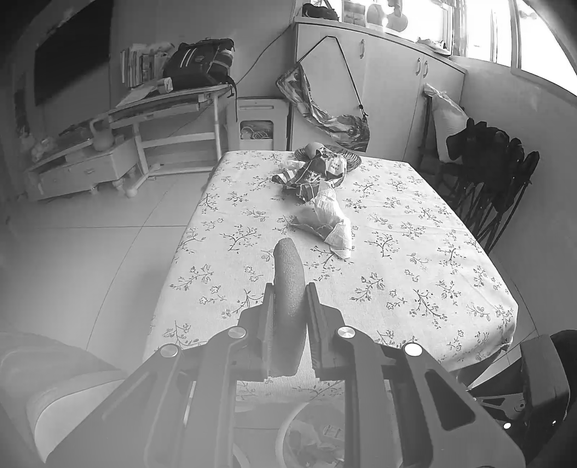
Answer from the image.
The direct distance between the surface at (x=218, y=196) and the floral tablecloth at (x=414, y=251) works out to 32.5 cm.
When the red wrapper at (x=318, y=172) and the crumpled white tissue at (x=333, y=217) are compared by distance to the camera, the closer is the crumpled white tissue.
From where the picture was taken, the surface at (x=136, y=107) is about 82.4 cm away.
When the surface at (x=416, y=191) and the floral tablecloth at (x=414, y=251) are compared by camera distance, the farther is the surface at (x=416, y=191).
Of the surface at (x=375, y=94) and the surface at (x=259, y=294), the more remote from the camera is the surface at (x=375, y=94).
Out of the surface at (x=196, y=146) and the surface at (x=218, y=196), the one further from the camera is the surface at (x=196, y=146).
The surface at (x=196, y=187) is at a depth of 123.3 cm.
